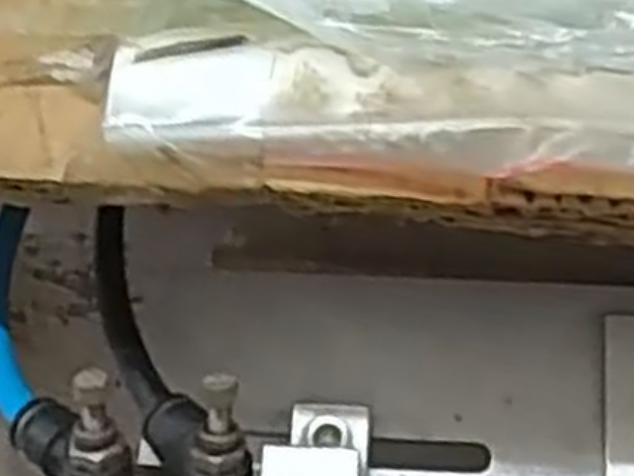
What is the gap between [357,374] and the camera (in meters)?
0.32

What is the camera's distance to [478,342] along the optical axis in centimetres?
32.1

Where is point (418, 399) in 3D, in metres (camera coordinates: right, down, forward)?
(0.028, 0.044, 0.316)

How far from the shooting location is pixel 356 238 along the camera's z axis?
1.179 feet

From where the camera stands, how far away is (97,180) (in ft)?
0.84

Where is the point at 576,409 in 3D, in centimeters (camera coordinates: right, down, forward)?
(7.0, 4.7, 31.0)

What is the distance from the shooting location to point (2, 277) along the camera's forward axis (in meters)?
0.31

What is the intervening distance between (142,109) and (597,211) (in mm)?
100

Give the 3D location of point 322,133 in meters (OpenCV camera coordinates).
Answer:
(0.001, -0.022, 0.242)

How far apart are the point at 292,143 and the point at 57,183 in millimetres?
55

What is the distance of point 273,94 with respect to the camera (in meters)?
0.25

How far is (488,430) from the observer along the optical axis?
1.022 ft

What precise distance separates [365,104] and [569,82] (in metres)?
0.04

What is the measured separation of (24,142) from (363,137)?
0.256 ft

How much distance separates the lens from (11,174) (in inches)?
10.18

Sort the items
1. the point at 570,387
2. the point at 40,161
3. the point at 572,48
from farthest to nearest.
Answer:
the point at 570,387
the point at 40,161
the point at 572,48

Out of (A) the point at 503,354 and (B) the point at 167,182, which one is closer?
(B) the point at 167,182

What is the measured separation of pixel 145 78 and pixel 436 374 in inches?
4.68

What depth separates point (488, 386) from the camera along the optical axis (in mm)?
316

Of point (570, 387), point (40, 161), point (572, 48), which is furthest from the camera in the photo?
point (570, 387)

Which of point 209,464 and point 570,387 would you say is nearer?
point 209,464

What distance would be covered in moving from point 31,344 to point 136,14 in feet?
0.50

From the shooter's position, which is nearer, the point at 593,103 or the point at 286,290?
the point at 593,103
